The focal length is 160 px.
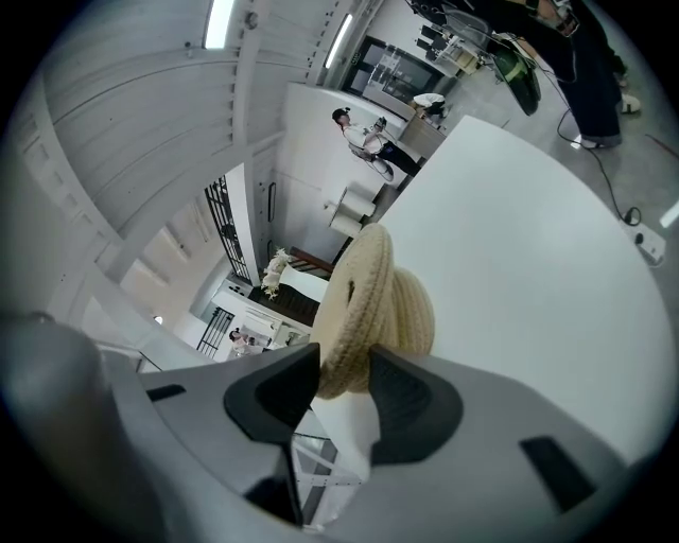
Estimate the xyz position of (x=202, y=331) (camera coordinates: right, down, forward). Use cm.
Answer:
(-568.7, 245.9, 493.5)

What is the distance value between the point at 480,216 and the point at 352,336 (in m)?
0.185

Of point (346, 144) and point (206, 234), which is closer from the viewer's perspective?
point (346, 144)

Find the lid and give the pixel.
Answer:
(355, 309)

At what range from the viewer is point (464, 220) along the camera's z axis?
0.543 ft

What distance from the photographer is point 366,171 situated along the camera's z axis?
2.760 meters

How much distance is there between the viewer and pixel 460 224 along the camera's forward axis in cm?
16.8

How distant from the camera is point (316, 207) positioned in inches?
146.99

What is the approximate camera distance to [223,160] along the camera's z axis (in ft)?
5.186

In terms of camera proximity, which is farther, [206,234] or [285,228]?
[206,234]

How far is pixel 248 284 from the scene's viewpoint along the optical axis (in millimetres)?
6562

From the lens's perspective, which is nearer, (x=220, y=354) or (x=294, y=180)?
(x=294, y=180)

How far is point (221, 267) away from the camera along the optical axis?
6.397 m

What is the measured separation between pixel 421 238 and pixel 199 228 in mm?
8371

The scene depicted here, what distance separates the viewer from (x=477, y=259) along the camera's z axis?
13.2 cm

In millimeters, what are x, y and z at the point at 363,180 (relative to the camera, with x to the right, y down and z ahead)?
(378, -1773, 2927)

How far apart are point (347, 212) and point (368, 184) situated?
0.797m

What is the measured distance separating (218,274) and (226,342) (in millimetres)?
3113
